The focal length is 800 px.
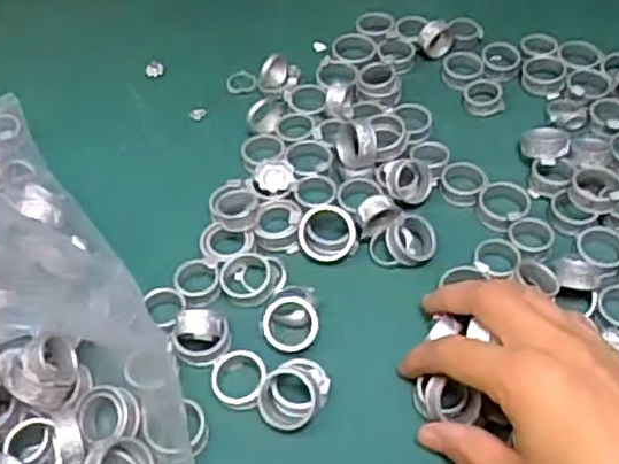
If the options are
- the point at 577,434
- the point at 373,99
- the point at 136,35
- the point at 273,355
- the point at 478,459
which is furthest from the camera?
the point at 136,35

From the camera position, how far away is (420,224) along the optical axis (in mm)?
399

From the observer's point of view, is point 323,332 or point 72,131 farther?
point 72,131

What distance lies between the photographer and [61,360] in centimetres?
34.3

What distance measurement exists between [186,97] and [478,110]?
174 millimetres

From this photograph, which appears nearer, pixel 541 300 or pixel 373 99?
pixel 541 300

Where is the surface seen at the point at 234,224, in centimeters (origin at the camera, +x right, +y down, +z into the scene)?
(-3.7, -0.4, 40.1)

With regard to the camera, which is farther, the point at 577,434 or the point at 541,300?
the point at 541,300

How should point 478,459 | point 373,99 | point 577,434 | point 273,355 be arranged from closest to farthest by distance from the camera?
point 577,434 → point 478,459 → point 273,355 → point 373,99

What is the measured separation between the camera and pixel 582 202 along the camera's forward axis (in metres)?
0.402

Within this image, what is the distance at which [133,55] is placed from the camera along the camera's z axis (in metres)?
0.515

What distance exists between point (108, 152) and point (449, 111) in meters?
0.198

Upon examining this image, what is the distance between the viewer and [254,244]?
400 millimetres

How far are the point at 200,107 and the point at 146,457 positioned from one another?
0.725 feet

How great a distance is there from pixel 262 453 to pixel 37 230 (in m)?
0.146

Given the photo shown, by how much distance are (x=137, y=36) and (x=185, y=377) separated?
0.894 feet

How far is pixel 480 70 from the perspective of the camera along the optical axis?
0.481 meters

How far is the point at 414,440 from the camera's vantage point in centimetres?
33.2

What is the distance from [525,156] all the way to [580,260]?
7.3cm

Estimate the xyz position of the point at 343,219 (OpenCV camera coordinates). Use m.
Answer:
(0.017, -0.006, 0.397)

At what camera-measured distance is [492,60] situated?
0.488 metres

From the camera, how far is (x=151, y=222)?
0.430m

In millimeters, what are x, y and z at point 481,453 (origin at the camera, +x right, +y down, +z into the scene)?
(66, 85, 304)
